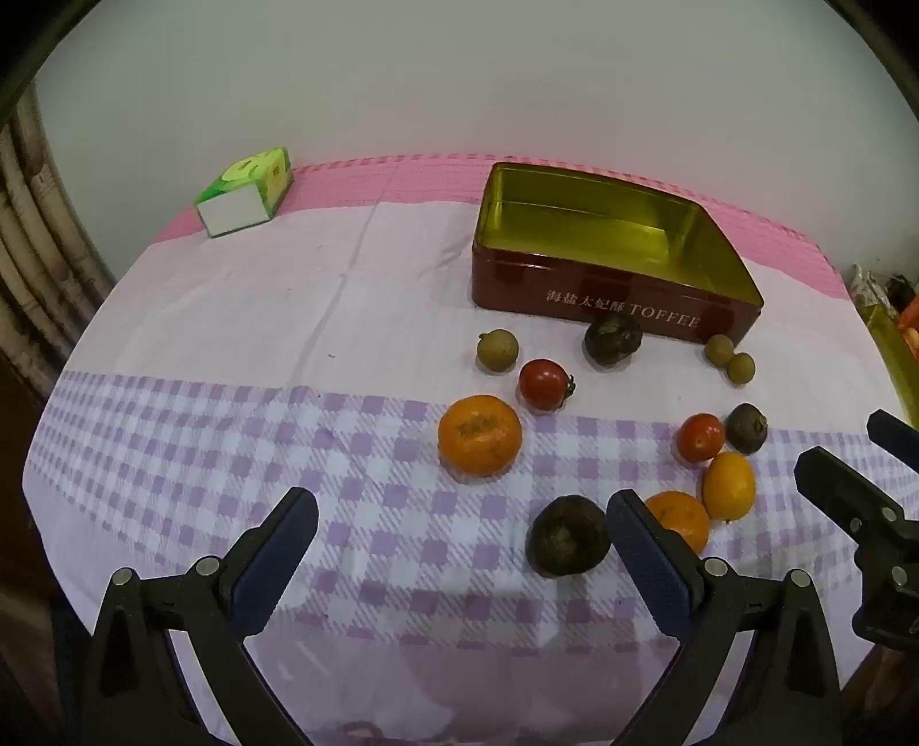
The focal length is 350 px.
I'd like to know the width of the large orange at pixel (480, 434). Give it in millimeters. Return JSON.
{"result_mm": 42}
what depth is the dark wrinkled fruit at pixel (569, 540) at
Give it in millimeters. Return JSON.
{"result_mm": 146}
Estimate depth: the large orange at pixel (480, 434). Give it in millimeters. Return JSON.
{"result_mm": 168}
